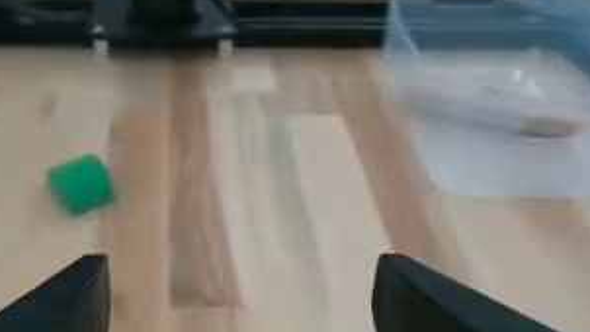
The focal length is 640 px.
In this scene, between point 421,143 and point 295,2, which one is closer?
point 421,143

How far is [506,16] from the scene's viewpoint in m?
0.604

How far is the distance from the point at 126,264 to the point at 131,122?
5.62 inches

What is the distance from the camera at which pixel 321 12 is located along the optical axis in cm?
60.6

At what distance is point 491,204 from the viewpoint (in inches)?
17.19

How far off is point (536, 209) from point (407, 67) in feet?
0.446

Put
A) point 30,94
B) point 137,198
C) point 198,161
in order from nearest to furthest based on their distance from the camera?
point 137,198 → point 198,161 → point 30,94

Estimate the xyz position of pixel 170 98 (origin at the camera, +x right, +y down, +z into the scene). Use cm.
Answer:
(-9.9, -5.4, 48.9)

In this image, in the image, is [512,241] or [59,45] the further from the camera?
[59,45]

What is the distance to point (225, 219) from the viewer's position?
0.390 meters

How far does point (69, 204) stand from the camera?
0.371 m

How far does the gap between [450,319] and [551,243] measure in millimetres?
358

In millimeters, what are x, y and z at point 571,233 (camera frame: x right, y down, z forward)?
(168, 42, 422)

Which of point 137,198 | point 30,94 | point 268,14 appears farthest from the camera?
point 268,14

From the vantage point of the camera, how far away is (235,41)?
562 millimetres

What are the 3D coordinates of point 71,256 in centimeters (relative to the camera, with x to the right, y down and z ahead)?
(-12.9, 5.3, 34.6)

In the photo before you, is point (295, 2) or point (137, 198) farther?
point (295, 2)

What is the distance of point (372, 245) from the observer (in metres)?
0.390

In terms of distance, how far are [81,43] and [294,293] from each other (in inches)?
12.57

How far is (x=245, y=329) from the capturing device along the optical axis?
32.7 centimetres

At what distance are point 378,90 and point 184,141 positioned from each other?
0.175m

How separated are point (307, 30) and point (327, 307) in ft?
0.984

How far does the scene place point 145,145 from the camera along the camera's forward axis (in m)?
0.438
